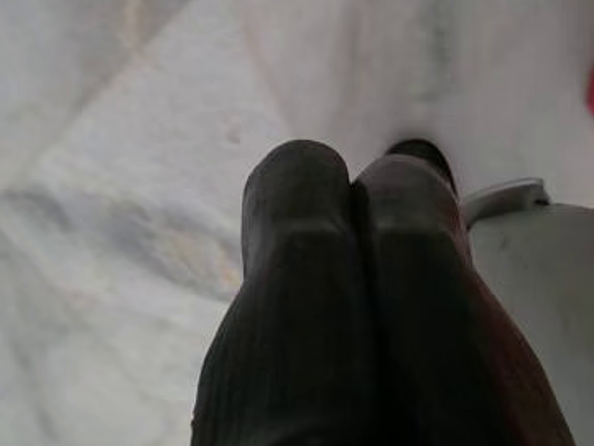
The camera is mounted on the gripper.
[request] Could you work out the distance between the spot at pixel column 0, row 343 and the marble floor seen at column 15, row 17?
[reply] 36.0 cm
[request] Could you work out the distance between the spot at pixel column 408, row 132 and the spot at pixel column 331, row 252?
[reply] 58.1 cm
[request] Could you work out the distance between the spot at pixel column 570, row 69 and the spot at pixel column 397, row 111?
[reply] 16.0 cm
[request] Could you work out the distance between the spot at pixel column 362, row 65 and the spot at pixel column 443, row 7?
[reply] 9.1 cm
[request] Checking: how far is the spot at pixel column 397, row 111 from my camera right now?
[reply] 63.3 cm
[request] Which of the marble floor seen at column 15, row 17 and the spot at pixel column 570, row 69 is at the front, depth-wise?
[reply] the spot at pixel column 570, row 69
